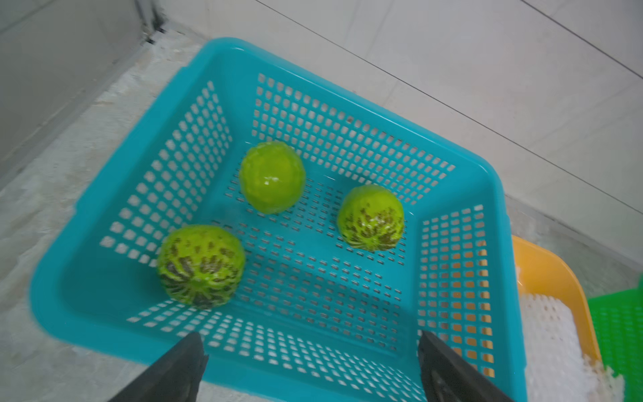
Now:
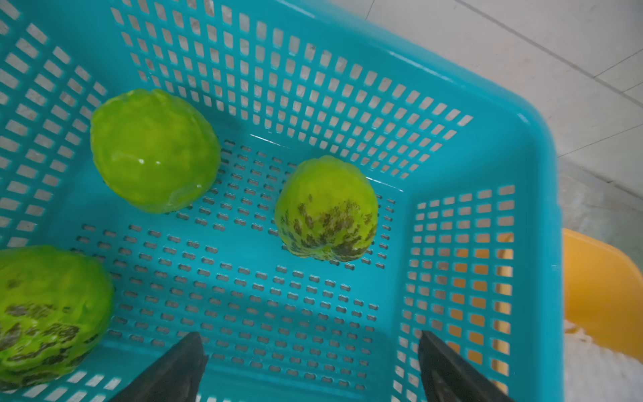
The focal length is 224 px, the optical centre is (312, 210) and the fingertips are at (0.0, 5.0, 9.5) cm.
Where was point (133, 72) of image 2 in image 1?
[249, 130]
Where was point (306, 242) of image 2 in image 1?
[364, 231]
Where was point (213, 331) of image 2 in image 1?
[293, 297]
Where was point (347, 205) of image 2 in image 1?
[389, 210]
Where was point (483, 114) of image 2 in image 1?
[461, 165]
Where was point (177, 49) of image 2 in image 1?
[285, 120]
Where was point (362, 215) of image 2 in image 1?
[397, 217]
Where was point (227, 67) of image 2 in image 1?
[313, 131]
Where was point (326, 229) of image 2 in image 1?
[378, 223]
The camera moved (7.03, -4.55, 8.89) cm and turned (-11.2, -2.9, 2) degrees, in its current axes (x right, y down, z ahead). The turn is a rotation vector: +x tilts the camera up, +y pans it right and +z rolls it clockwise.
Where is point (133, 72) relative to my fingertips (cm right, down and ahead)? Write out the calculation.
Match in image 1: (249, 130)
Lens distortion: small
Corrected for the turn = (249, 130) rotated by (11.2, 2.9, -2) degrees = (252, 80)
Disparity in x = 252 - 133 = 119 px
Pixels from centre = 252 - 312 = -60 px
Depth = (focal length * move right - pixels from centre * move ahead) / disparity = (224 * 7.03 - (-60) * 8.89) / 119 = (1574.72 - (-533.4)) / 119 = 2108.12 / 119 = 17.7 cm
Right of the camera ≈ -14.2 cm
Down from the camera ≈ -10.3 cm
From the fingertips = (right, down, depth) - fingertips = (-14.2, -10.3, 17.7) - (0.0, 5.0, 9.5) = (-14.2, -15.3, 8.2) cm
Would the fingertips close on that exact spot? no
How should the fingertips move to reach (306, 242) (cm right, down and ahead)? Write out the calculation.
Match in image 1: (364, 231)
Lens distortion: small
Corrected for the turn = (364, 231) rotated by (11.2, 2.9, -2) degrees = (376, 185)
Disparity in x = 376 - 306 = 70 px
Pixels from centre = 376 - 312 = 64 px
Depth = (focal length * move right - pixels from centre * move ahead) / disparity = (224 * 7.03 - 64 * 8.89) / 70 = (1574.72 - 568.96) / 70 = 1005.76 / 70 = 14.4 cm
Right of the camera = (x - centre x) * depth / focal length = (306 - 312) * 14.4 / 224 = -0.4 cm
Down from the camera = (y - centre y) * depth / focal length = (242 - 210) * 14.4 / 224 = 2.1 cm
From the fingertips = (right, down, depth) - fingertips = (-0.4, 2.1, 14.4) - (0.0, 5.0, 9.5) = (-0.4, -2.9, 4.9) cm
Would the fingertips close on that exact spot? no
